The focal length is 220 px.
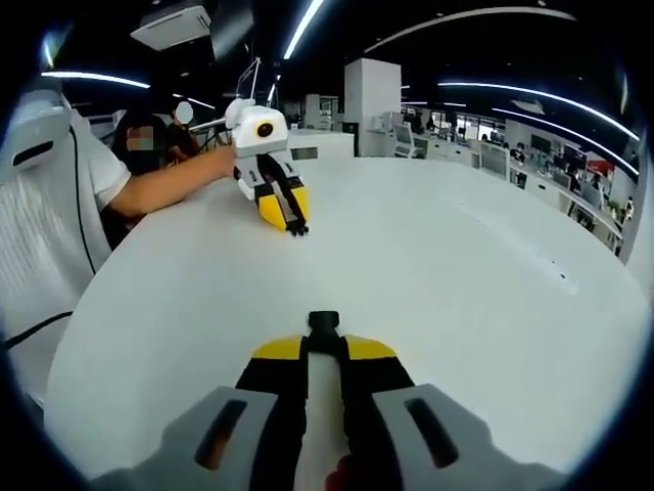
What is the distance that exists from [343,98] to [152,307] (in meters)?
5.886

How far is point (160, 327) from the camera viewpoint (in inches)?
4.92

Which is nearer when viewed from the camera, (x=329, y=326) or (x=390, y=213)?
(x=329, y=326)

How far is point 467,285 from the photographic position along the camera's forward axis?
0.169 m

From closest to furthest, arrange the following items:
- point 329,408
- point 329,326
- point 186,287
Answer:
1. point 329,408
2. point 329,326
3. point 186,287

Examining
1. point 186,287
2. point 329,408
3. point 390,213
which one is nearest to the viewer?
point 329,408

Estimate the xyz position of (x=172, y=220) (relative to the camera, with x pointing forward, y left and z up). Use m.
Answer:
(0.294, 0.256, 0.042)

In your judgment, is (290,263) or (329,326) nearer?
(329,326)

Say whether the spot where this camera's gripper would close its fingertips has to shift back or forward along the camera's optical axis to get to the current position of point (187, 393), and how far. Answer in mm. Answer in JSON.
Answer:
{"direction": "back", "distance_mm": 41}

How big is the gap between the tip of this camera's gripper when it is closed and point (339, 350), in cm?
1.2

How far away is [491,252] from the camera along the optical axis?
0.216 m

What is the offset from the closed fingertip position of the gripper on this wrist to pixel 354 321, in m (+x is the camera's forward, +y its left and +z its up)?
(0.016, -0.008, 0.002)

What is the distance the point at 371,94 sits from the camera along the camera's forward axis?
12.299 feet

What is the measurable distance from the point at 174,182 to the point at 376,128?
4673 mm

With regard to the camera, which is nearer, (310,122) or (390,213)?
(390,213)

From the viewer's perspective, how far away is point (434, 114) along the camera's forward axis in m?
4.184

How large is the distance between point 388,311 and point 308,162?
58.7 cm

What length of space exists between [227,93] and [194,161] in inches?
213.87

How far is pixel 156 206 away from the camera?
1.072ft

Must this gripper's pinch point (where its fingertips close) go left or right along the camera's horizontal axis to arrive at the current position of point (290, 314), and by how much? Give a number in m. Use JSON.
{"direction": "left", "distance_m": 0.037}

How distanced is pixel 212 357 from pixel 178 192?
0.346m

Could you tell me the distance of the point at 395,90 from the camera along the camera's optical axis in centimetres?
374.0

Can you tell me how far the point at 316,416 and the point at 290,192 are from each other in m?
0.237

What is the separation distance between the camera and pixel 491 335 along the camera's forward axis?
0.392 ft

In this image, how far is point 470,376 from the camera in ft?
0.313

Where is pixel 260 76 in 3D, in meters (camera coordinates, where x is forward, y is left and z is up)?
(0.630, 0.259, 0.668)

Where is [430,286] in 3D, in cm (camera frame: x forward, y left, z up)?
(17.1, -9.2, -3.6)
